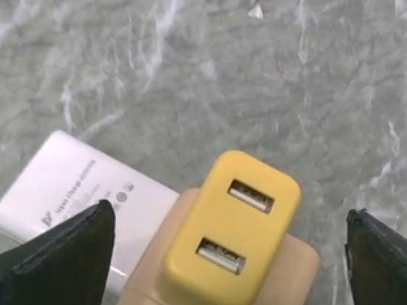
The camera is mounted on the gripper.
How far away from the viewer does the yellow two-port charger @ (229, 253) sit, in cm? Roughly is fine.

13 cm

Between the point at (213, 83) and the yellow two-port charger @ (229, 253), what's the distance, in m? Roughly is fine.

0.14 m

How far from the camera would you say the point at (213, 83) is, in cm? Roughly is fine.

26 cm

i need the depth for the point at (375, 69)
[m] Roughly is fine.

0.28 m

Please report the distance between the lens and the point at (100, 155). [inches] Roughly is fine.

8 in

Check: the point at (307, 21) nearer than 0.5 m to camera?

Yes

